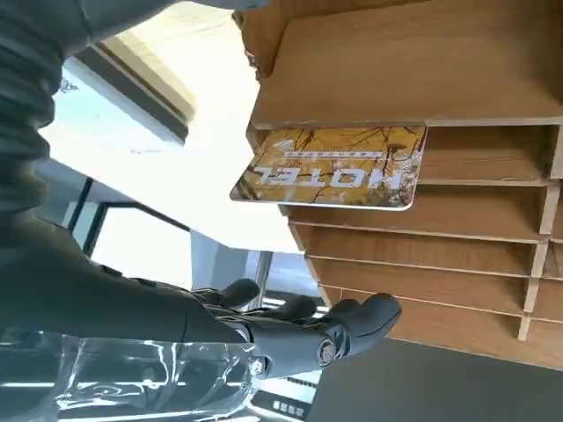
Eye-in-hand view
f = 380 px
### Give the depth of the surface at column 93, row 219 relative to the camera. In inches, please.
roughly 140 inches

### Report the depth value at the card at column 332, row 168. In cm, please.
roughly 11 centimetres

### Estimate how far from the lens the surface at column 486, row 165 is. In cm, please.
roughly 12 centimetres

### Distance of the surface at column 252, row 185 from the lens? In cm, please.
roughly 12 centimetres

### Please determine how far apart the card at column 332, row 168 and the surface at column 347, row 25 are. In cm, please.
roughly 6 centimetres

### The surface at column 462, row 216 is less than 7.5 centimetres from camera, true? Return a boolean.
false

